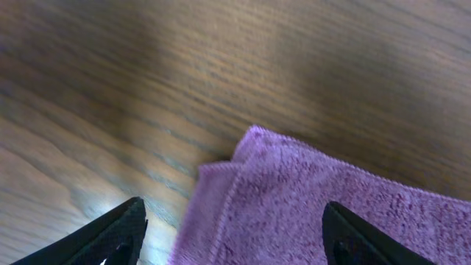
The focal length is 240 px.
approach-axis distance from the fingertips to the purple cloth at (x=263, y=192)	0.5 in
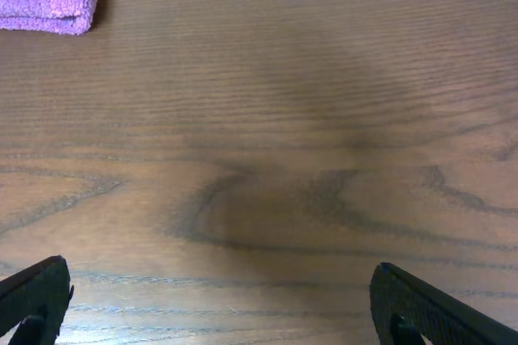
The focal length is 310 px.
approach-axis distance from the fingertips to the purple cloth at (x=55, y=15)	7.2 in
